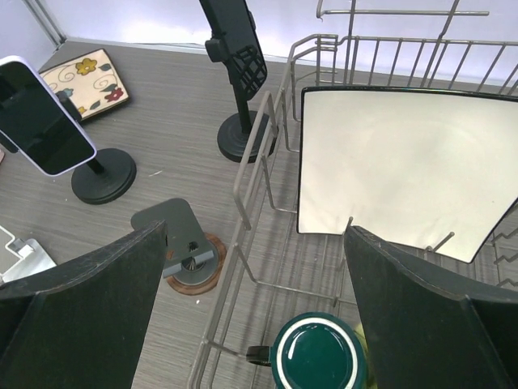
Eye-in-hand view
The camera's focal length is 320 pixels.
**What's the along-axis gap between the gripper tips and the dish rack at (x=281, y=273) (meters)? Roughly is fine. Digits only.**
0.12

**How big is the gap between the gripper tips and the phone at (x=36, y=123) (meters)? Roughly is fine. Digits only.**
0.37

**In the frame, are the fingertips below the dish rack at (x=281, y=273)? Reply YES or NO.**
NO

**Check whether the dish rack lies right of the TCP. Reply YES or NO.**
YES

